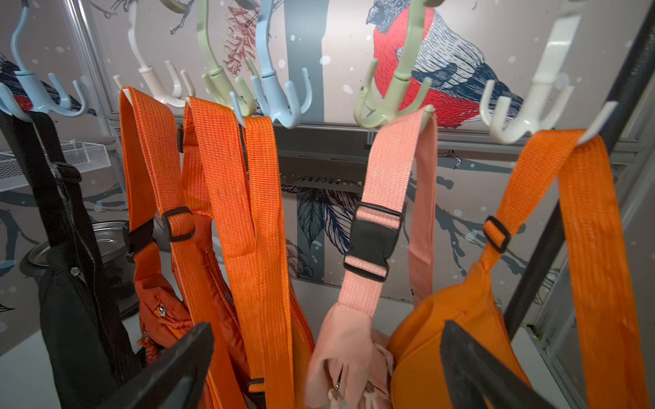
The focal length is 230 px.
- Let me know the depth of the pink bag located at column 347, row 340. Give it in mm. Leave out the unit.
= 235
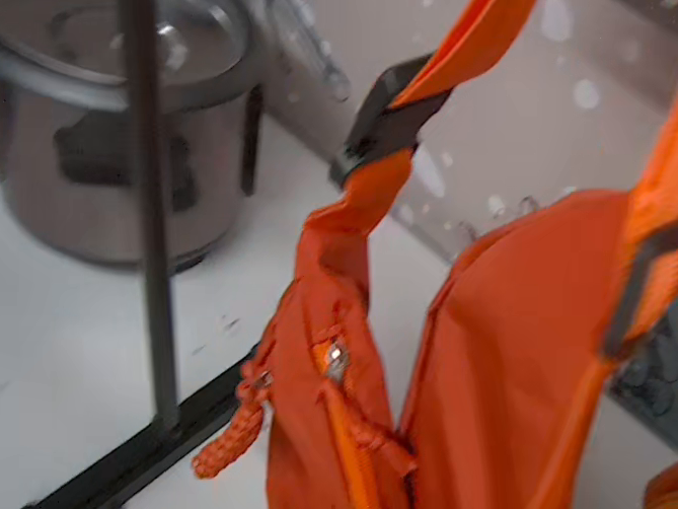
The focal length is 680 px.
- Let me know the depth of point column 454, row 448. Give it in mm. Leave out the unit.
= 267
